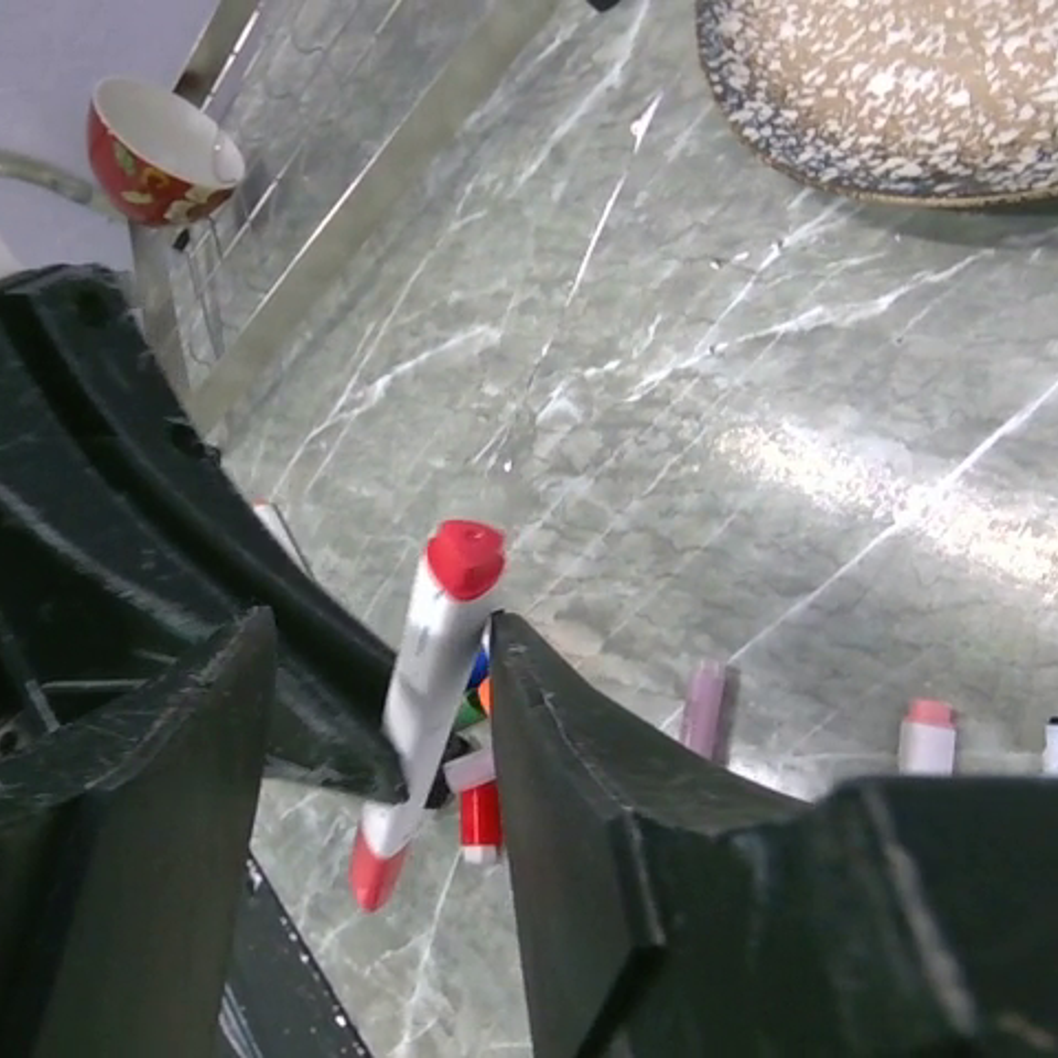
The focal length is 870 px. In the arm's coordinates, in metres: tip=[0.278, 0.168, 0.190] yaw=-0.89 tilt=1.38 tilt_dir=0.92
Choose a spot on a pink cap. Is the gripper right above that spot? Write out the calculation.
Pink cap: pixel (937, 715)
Spot straight below the gripper: (853, 738)
Gap right in the picture ≈ 0.026 m
Gap up in the picture ≈ 0.003 m
Picture right, in the arm's axes = (cos(yaw), sin(yaw)) = (cos(-0.89), sin(-0.89)) = (0.629, -0.777)
Picture up, in the arm's axes = (-sin(yaw), cos(yaw)) = (0.777, 0.629)
Move = gap right × picture right + gap up × picture up = 0.026 × (0.629, -0.777) + 0.003 × (0.777, 0.629) = (0.019, -0.018) m
Goal = tip + move = (0.278, 0.168) + (0.019, -0.018) = (0.297, 0.150) m
Distance to move = √(0.019² + (-0.018)²) = 0.026 m
Lined up (within 0.02 m)? 0.026 ≥ 0.02, so no
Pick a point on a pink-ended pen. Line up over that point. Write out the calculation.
Pink-ended pen: pixel (463, 560)
Spot straight below the gripper: (853, 738)
Gap right in the picture ≈ 0.027 m (measured in the arm's xy plane; from this camera angle, the point appears left of the landing spot)
Gap up in the picture ≈ 0.005 m
Picture right, in the arm's axes = (cos(yaw), sin(yaw)) = (cos(-0.89), sin(-0.89)) = (0.629, -0.777)
Picture up, in the arm's axes = (-sin(yaw), cos(yaw)) = (0.777, 0.629)
Move = gap right × picture right + gap up × picture up = 0.027 × (0.629, -0.777) + 0.005 × (0.777, 0.629) = (0.021, -0.018) m
Goal = tip + move = (0.278, 0.168) + (0.021, -0.018) = (0.299, 0.150) m
Distance to move = √(0.021² + (-0.018)²) = 0.028 m
Lined up before the move (within 0.02 m)? 0.028 ≥ 0.02, so no
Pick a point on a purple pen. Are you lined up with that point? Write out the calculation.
Purple pen: pixel (704, 710)
Spot straight below the gripper: (853, 738)
Gap right in the picture ≈ -0.044 m
Gap up in the picture ≈ 0.014 m
Picture right, in the arm's axes = (cos(yaw), sin(yaw)) = (cos(-0.89), sin(-0.89)) = (0.629, -0.777)
Picture up, in the arm's axes = (-sin(yaw), cos(yaw)) = (0.777, 0.629)
Move = gap right × picture right + gap up × picture up = -0.044 × (0.629, -0.777) + 0.014 × (0.777, 0.629) = (-0.017, 0.043) m
Goal = tip + move = (0.278, 0.168) + (-0.017, 0.043) = (0.261, 0.211) m
Distance to move = √((-0.017)² + 0.043²) = 0.046 m
Lined up (within 0.02 m)? 0.046 ≥ 0.02, so no
